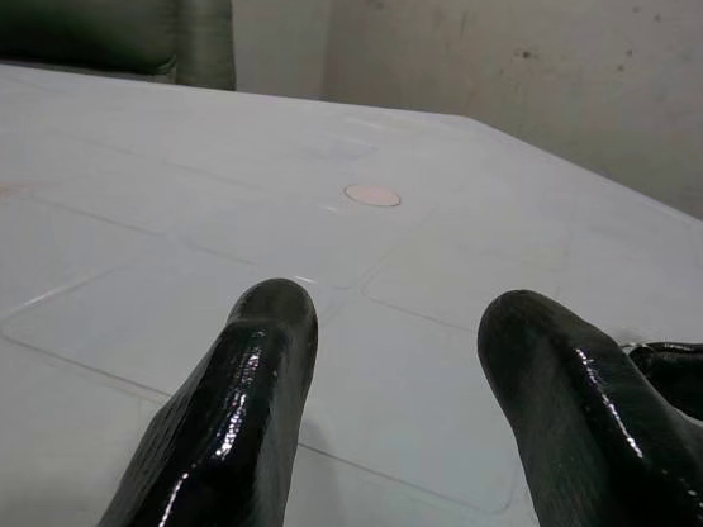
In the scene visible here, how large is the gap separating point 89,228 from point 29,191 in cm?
6.4

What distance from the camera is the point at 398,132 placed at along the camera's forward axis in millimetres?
717

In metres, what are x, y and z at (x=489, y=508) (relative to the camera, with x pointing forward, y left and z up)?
(0.171, -0.047, -0.083)

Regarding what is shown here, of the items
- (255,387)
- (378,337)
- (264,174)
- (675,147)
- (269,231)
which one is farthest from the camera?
(675,147)

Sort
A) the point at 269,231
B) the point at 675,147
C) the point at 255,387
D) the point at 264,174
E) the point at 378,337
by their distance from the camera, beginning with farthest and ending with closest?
the point at 675,147
the point at 264,174
the point at 269,231
the point at 378,337
the point at 255,387

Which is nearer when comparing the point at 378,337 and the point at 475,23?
the point at 378,337

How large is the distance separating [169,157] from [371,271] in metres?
0.221

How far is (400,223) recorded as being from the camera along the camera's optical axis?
1.283ft

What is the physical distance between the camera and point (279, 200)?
0.387m

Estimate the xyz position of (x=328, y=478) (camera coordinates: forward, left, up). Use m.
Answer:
(0.171, 0.007, -0.072)

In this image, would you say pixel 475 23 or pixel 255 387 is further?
pixel 475 23

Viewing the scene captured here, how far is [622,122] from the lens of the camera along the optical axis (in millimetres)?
830

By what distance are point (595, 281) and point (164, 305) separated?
286 mm

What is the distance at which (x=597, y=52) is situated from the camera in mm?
839

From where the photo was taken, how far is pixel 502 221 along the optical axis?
439 mm

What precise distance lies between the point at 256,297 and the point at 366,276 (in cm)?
21.3

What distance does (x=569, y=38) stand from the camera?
86.3 cm

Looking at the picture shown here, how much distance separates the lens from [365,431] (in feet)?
0.634

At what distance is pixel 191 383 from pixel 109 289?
202mm

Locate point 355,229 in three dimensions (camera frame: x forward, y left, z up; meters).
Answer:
(0.365, -0.003, 0.024)

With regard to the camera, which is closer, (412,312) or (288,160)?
(412,312)

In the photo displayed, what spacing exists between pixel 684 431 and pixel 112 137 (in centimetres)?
47.6

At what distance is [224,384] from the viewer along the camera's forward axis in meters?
0.065
